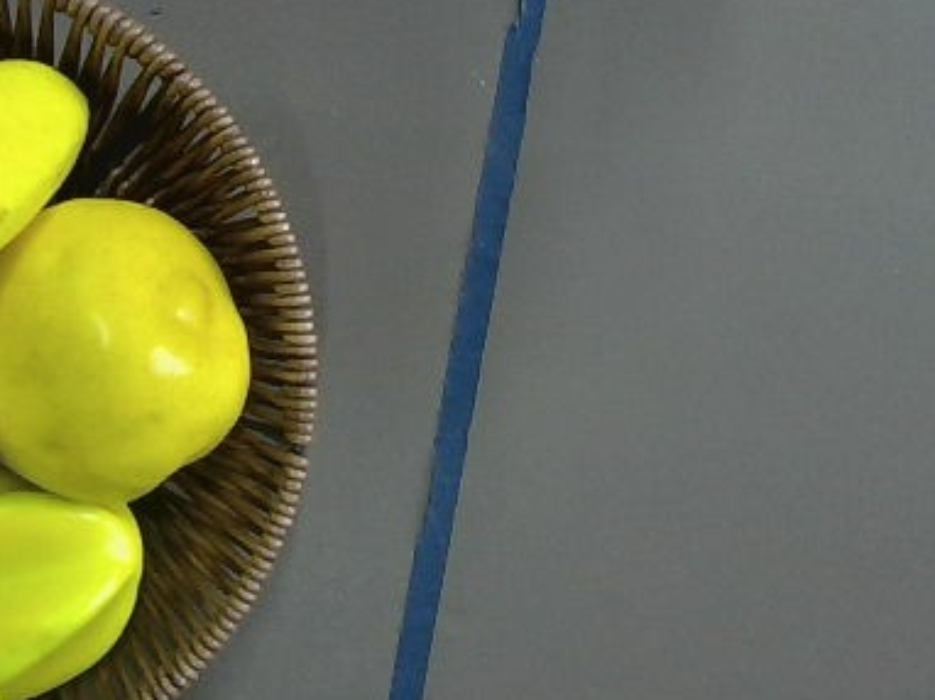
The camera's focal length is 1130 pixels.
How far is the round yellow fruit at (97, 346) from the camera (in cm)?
27.5
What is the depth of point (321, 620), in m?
0.348
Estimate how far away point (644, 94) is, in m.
0.339
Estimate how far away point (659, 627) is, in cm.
35.0
